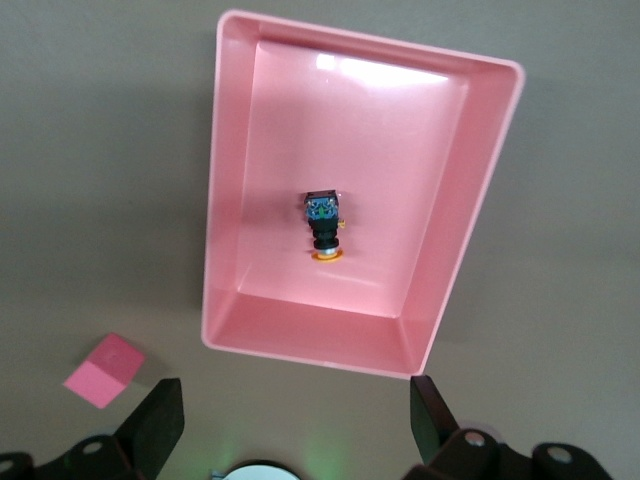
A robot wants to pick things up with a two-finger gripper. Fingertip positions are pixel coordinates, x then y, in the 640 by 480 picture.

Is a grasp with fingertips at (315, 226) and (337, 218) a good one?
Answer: No

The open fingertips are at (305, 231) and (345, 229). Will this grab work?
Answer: Yes

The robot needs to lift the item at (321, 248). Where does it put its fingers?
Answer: [[302, 224], [348, 219]]

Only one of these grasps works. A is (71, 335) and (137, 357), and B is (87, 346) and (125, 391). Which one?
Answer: B

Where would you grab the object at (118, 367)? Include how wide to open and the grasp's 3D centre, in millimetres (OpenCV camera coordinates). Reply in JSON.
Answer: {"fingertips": [[80, 349], [130, 390]], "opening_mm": 87, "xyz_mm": [-296, 176, 524]}

